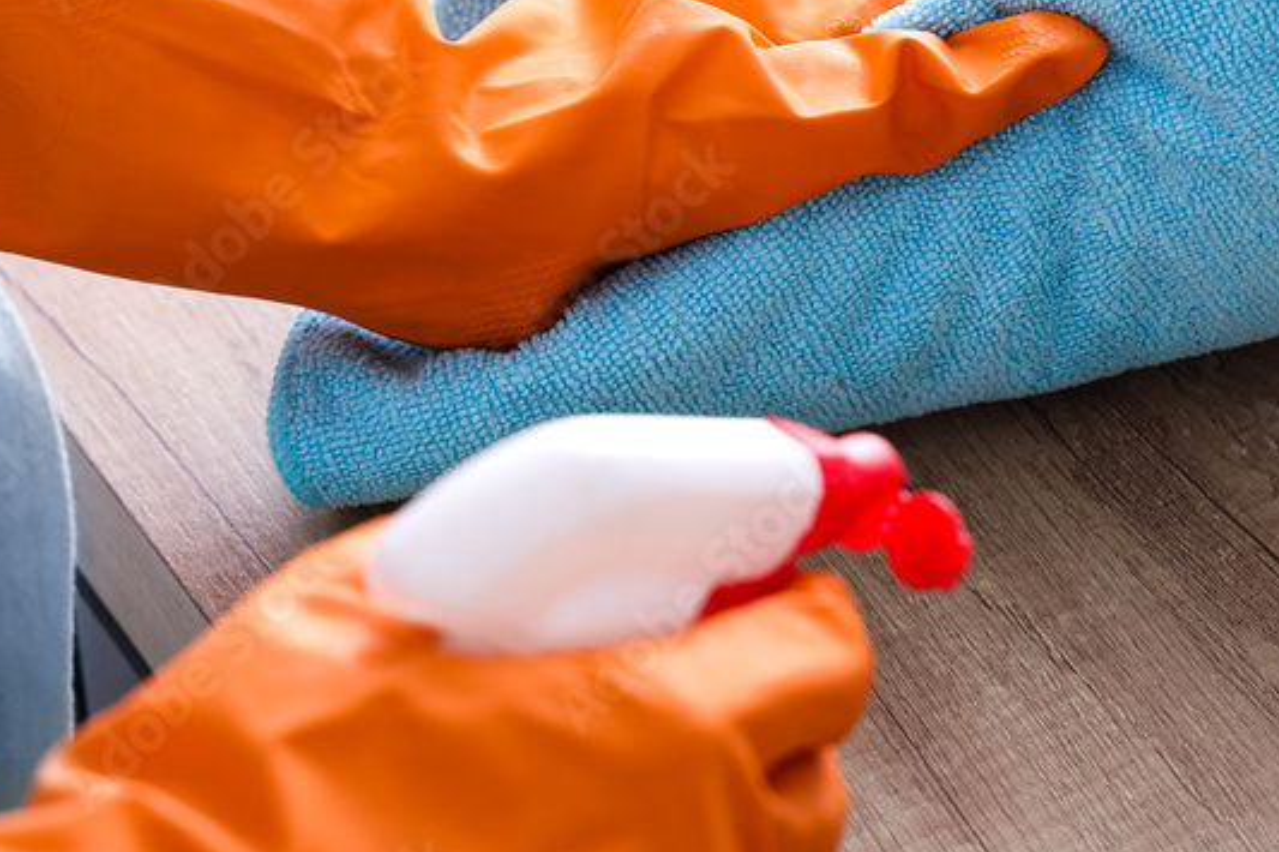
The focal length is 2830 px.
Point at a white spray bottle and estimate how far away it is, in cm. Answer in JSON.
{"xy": [646, 529], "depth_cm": 46.3}
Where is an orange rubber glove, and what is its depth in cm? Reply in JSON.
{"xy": [353, 85], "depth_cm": 64.0}
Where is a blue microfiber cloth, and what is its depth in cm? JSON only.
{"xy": [1071, 219], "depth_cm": 66.4}
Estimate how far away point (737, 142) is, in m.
0.64
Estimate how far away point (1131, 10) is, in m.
0.65
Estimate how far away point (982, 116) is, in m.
0.66
